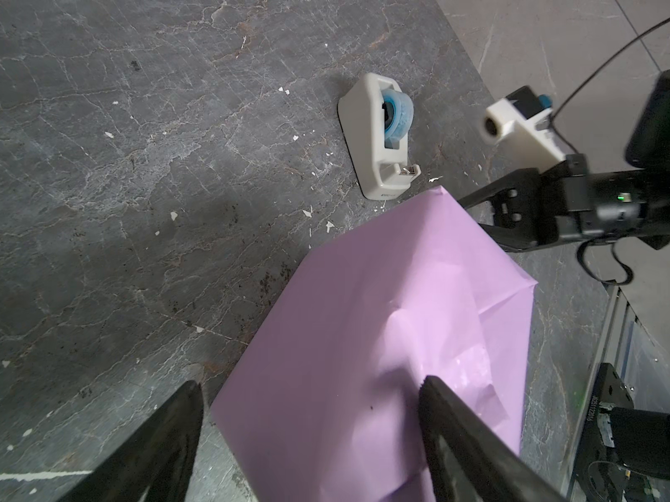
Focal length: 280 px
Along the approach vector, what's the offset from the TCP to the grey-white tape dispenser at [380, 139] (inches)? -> Estimated 9.2 in.
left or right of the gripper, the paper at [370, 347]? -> Going by the photo, right.
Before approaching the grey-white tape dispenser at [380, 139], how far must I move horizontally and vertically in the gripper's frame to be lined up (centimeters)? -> It's 7.3 cm to the right and 4.4 cm up in the gripper's frame.
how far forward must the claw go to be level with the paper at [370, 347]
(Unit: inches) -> Roughly 0.2 in.
